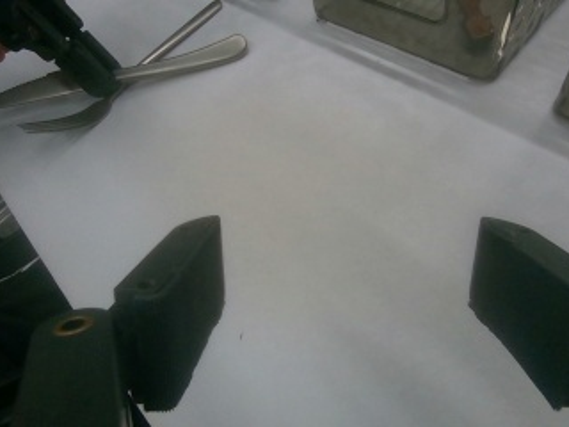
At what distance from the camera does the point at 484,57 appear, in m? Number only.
0.22

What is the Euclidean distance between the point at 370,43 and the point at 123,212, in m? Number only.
0.21

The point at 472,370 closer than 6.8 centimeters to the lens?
No.

